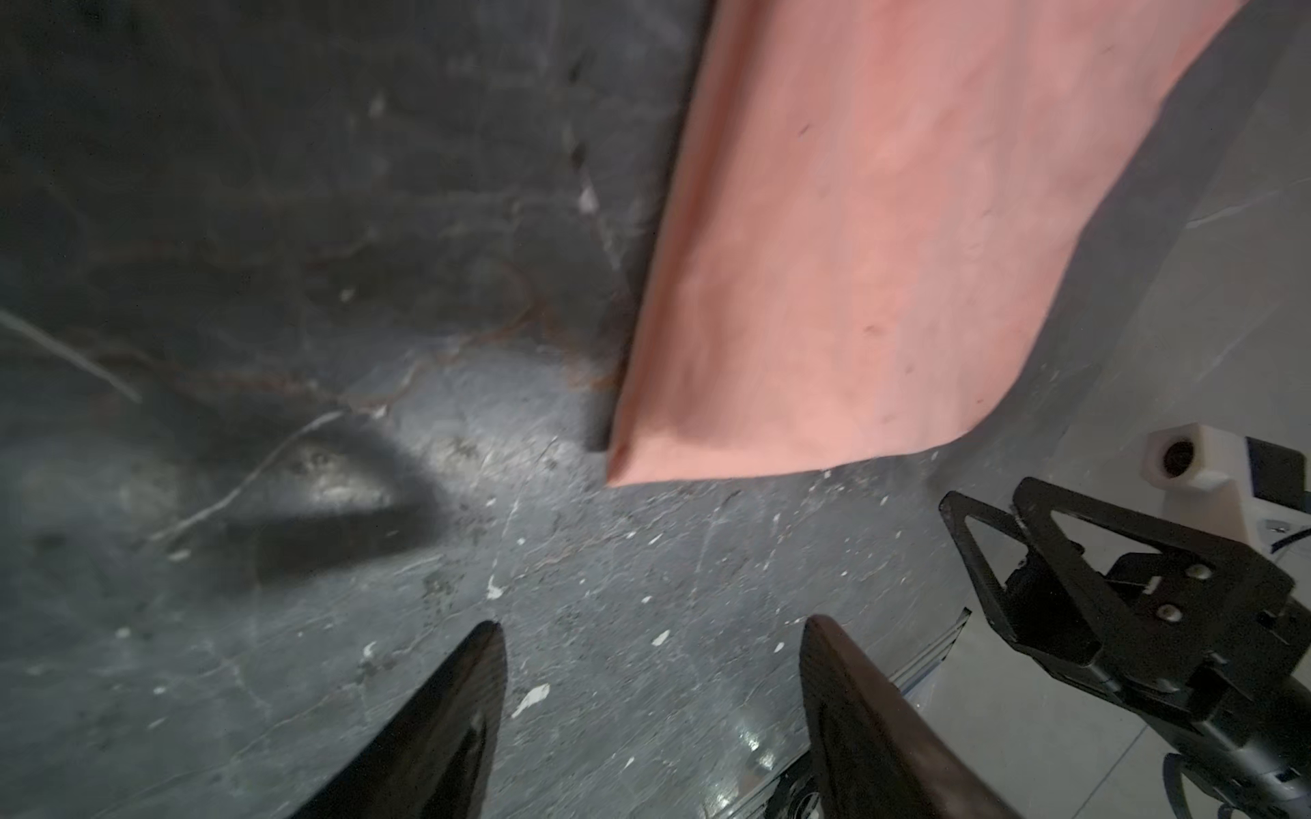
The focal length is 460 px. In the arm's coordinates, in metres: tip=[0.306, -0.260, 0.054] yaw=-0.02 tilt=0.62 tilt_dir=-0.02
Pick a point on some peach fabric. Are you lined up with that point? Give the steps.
Peach fabric: pixel (908, 146)
Spot straight below the gripper: (560, 534)
Offset right in the picture ~ 0.088 m
Offset up in the picture ~ 0.088 m
Picture right, in the arm's axes = (cos(yaw), sin(yaw)) = (cos(-0.02), sin(-0.02)) = (1.000, -0.020)
Picture up, in the arm's axes = (-sin(yaw), cos(yaw)) = (0.020, 1.000)
Move = offset right * picture right + offset up * picture up = 0.088 * (1.000, -0.020) + 0.088 * (0.020, 1.000) = (0.090, 0.086) m
New position = tip + move = (0.306, -0.260) + (0.090, 0.086) = (0.396, -0.174) m
Distance to move = sqrt(0.090**2 + 0.086**2) = 0.124 m
Lined up (within 0.02 m)? 0.124 >= 0.02, so no
